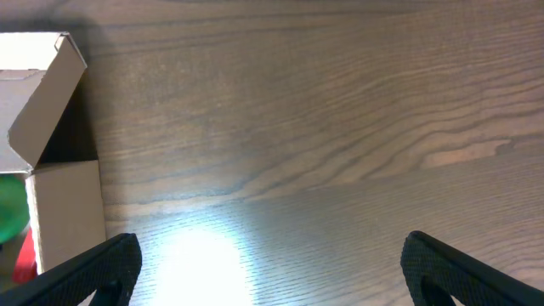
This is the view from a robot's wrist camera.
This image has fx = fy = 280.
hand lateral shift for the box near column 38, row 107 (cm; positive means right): -20.3
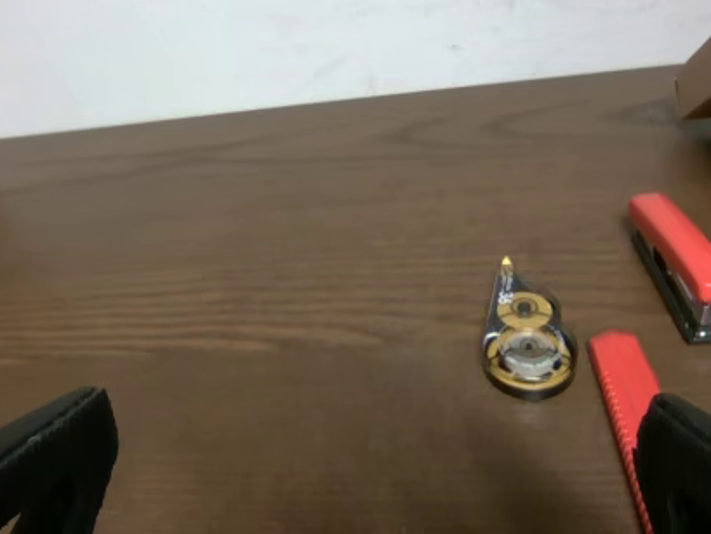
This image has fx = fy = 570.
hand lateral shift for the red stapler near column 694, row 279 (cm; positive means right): +15.5
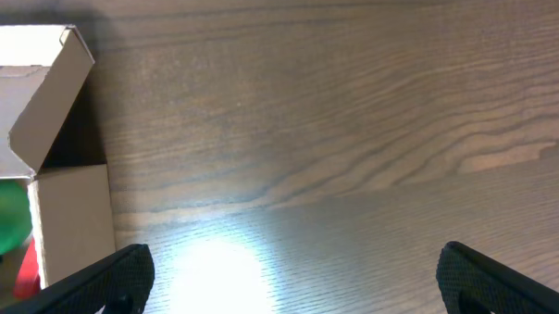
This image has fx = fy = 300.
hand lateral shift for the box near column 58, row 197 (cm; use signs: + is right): -19.7
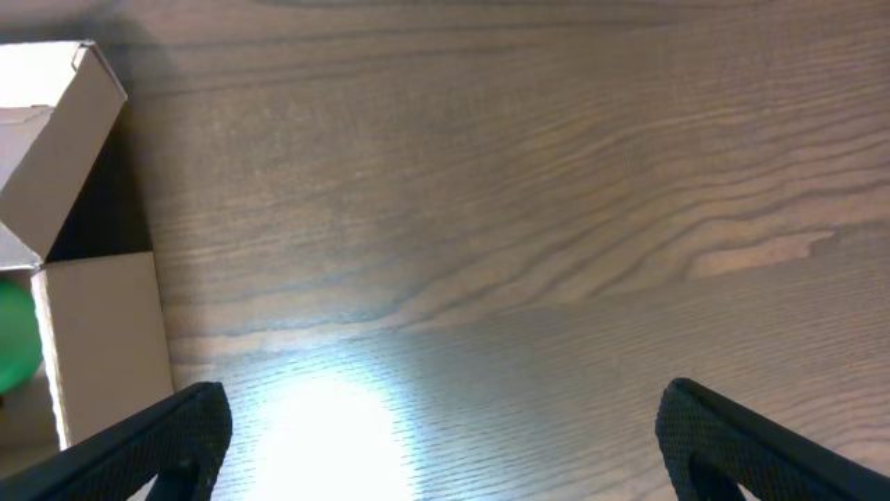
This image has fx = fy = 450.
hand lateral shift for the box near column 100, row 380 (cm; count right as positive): -19.9
